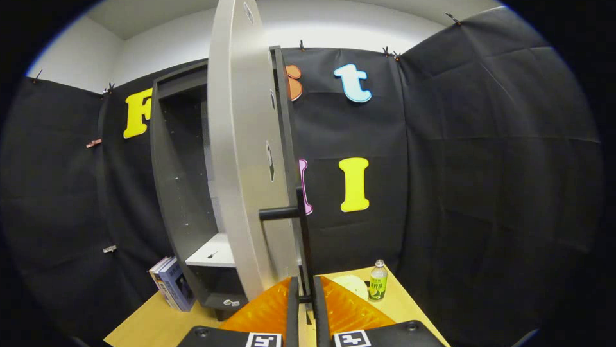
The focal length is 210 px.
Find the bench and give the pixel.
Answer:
(157, 328)

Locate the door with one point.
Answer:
(244, 142)

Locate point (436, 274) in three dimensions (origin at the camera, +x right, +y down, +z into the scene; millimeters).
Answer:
(685, 589, 837)

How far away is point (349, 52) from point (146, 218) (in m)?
1.523

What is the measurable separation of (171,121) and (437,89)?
3.616ft

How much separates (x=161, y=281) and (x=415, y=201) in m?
1.251

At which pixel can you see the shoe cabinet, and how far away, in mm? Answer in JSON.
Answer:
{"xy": [176, 168], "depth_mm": 537}

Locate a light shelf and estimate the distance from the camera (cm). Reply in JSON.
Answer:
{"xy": [213, 250], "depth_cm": 56.3}

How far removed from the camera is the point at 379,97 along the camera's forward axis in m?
1.045

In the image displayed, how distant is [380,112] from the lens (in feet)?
3.443

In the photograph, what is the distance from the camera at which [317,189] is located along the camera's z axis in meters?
1.031

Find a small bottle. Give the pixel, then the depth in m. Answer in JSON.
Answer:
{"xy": [378, 281], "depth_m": 0.595}

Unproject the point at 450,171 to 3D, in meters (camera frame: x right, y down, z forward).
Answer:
(0.651, -0.026, 0.804)

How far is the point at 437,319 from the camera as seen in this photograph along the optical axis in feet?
2.349

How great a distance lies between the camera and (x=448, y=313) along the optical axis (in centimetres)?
65.4

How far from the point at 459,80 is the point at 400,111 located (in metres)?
0.443

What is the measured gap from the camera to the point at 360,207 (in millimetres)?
1056

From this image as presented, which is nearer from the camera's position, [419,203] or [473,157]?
[473,157]

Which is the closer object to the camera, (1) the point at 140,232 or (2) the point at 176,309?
(2) the point at 176,309

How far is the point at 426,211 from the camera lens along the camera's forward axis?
3.157 feet

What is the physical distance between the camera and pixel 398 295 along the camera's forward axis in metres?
0.596

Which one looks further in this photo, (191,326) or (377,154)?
(377,154)
